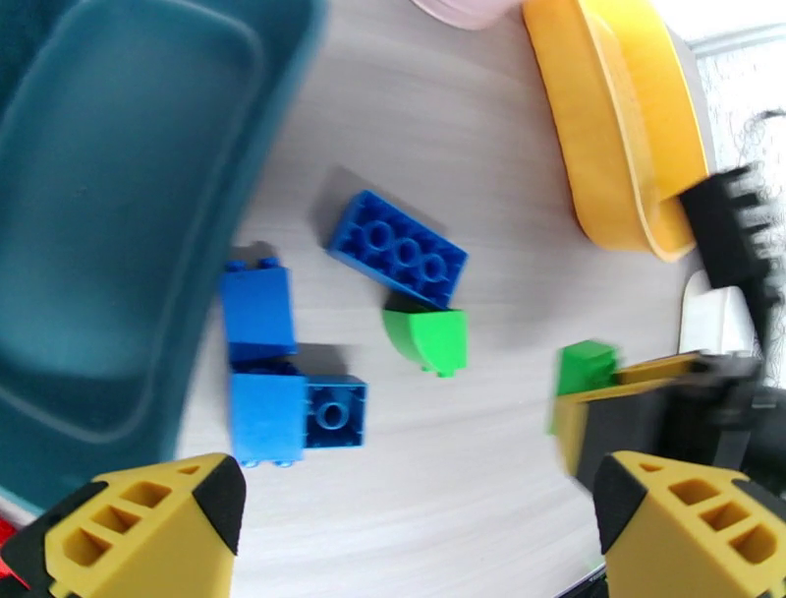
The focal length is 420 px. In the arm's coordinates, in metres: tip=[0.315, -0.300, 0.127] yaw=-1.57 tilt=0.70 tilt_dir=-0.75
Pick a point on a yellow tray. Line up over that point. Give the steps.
Yellow tray: at (623, 40)
Going straight down, the gripper lands at: (307, 410)
Error right in the image ≈ 0.289 m
Error up in the image ≈ 0.299 m
Image right, in the arm's axes = (cos(yaw), sin(yaw)) = (cos(-1.57), sin(-1.57)) = (0.001, -1.000)
Image up, in the arm's axes = (-sin(yaw), cos(yaw)) = (1.000, 0.001)
Move = error right · image right + error up · image up = 0.289 · (0.001, -1.000) + 0.299 · (1.000, 0.001) = (0.299, -0.289) m
Goal = tip + move = (0.315, -0.300) + (0.299, -0.289) = (0.614, -0.589) m
Length of the move = √(0.299² + (-0.289)²) = 0.416 m
Lined up already (within 0.02 m)? 0.416 ≥ 0.02, so no
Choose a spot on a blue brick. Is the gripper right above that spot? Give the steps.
Blue brick: at (377, 239)
Going straight down, the gripper lands at: (307, 410)
Error right in the image ≈ 0.038 m
Error up in the image ≈ 0.073 m
Image right, in the arm's axes = (cos(yaw), sin(yaw)) = (cos(-1.57), sin(-1.57)) = (0.001, -1.000)
Image up, in the arm's axes = (-sin(yaw), cos(yaw)) = (1.000, 0.001)
Move = error right · image right + error up · image up = 0.038 · (0.001, -1.000) + 0.073 · (1.000, 0.001) = (0.073, -0.038) m
Goal = tip + move = (0.315, -0.300) + (0.073, -0.038) = (0.388, -0.338) m
Length of the move = √(0.073² + (-0.038)²) = 0.082 m
Lined up (within 0.02 m)? 0.082 ≥ 0.02, so no
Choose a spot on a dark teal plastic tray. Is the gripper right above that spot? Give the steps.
Dark teal plastic tray: at (142, 106)
Going straight down, the gripper lands at: (307, 410)
Error right in the image ≈ -0.080 m
Error up in the image ≈ 0.134 m
Image right, in the arm's axes = (cos(yaw), sin(yaw)) = (cos(-1.57), sin(-1.57)) = (0.001, -1.000)
Image up, in the arm's axes = (-sin(yaw), cos(yaw)) = (1.000, 0.001)
Move = error right · image right + error up · image up = -0.080 · (0.001, -1.000) + 0.134 · (1.000, 0.001) = (0.134, 0.080) m
Goal = tip + move = (0.315, -0.300) + (0.134, 0.080) = (0.449, -0.220) m
Length of the move = √(0.134² + 0.080²) = 0.156 m
Lined up (within 0.02 m)? 0.156 ≥ 0.02, so no
